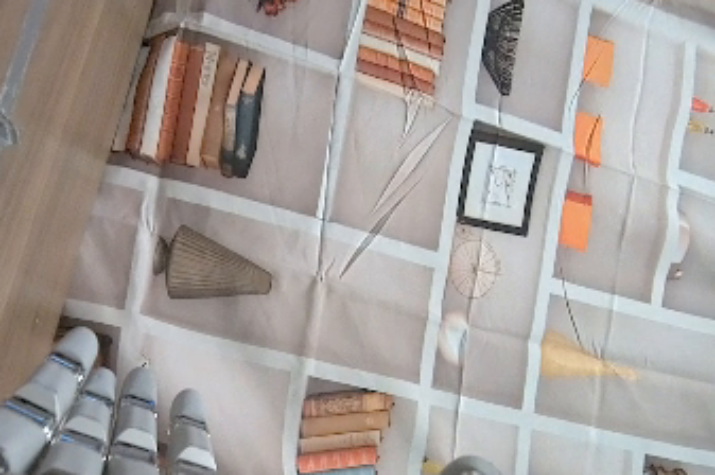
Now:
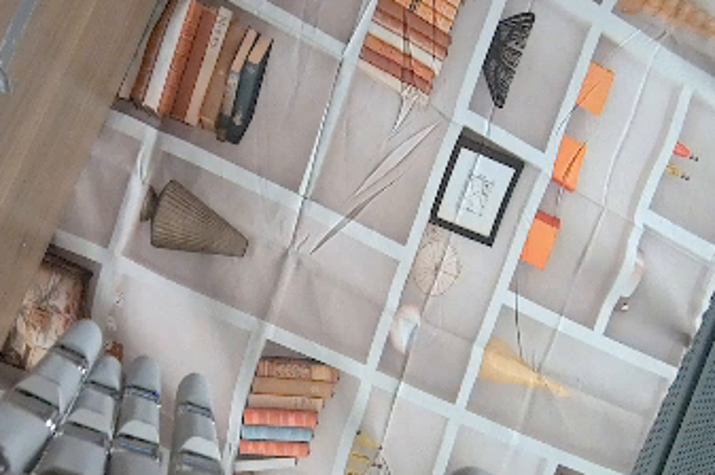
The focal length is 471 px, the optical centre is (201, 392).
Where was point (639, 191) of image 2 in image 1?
[666, 153]
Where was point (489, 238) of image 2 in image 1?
[522, 228]
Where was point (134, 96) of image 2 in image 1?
[130, 147]
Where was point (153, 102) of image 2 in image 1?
[151, 150]
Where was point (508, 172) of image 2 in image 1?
[528, 158]
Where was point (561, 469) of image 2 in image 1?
[649, 459]
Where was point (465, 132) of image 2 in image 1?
[477, 125]
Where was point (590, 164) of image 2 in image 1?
[610, 135]
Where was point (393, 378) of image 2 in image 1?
[451, 393]
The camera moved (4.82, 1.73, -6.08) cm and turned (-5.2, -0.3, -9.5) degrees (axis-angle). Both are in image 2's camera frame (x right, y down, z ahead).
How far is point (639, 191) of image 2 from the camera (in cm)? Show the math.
In image 1: (666, 153)
Lens distortion: small, but non-square pixels can throw off triangulation
Depth by eye ≈ 64.2 cm
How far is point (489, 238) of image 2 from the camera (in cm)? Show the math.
In image 1: (522, 228)
Lens distortion: small, but non-square pixels can throw off triangulation
Depth by eye ≈ 62.4 cm
